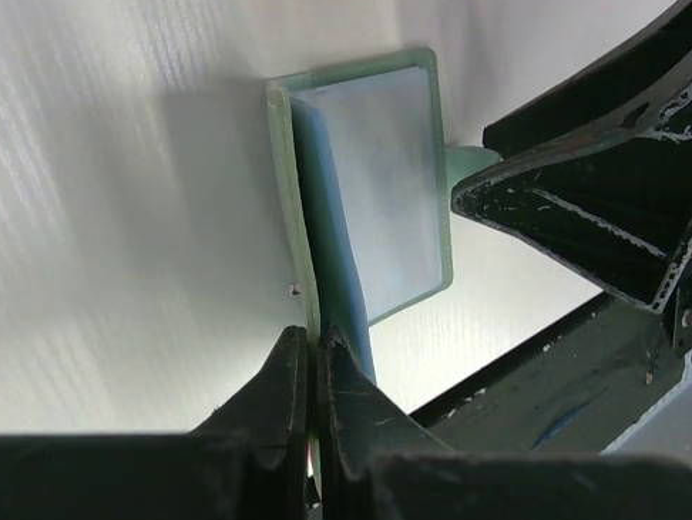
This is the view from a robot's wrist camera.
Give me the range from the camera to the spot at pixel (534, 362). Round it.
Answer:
about 33 centimeters
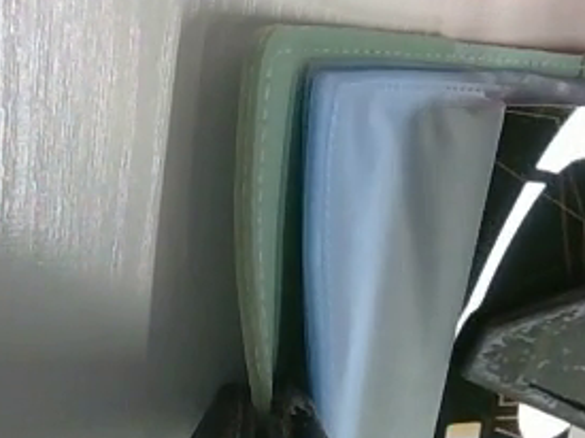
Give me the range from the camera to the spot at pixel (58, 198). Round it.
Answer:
about 11 centimeters
